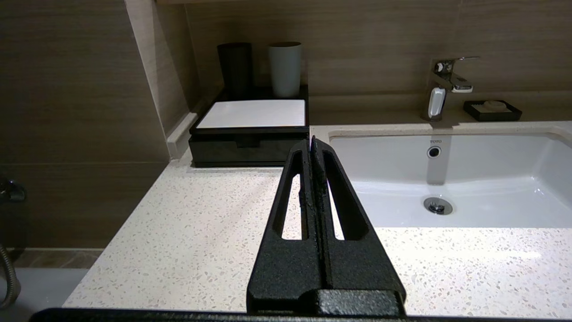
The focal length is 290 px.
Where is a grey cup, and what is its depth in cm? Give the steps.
Position in the image: (284, 52)
Opposite edges: (270, 69), (300, 69)
Size in pixels = 300 - 270 = 30 px
True size ≈ 6.3 cm
Distance = focal length * true size / size in pixels = 290 * 6.3 / 30 = 60.9 cm
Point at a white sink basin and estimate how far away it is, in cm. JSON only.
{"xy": [501, 175], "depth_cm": 65.8}
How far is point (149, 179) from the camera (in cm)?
59.7
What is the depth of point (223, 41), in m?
0.68
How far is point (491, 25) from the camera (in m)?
0.61
